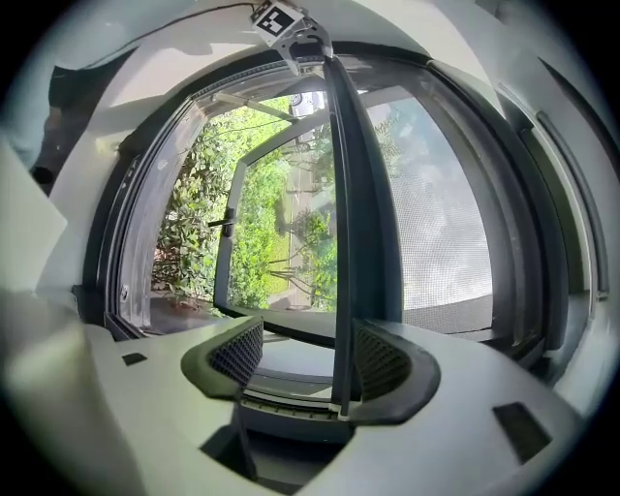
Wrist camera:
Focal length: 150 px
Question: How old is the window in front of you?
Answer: I can't tell the window's age from this photo.

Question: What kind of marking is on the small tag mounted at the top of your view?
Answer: It has a black-and-white square pattern, like a fiducial marker.

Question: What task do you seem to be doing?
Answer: Opening or closing a window

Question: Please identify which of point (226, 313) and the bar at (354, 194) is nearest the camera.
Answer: The bar at (354, 194).

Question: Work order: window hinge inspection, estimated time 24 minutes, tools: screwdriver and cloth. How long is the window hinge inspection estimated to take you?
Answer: 24 minutes

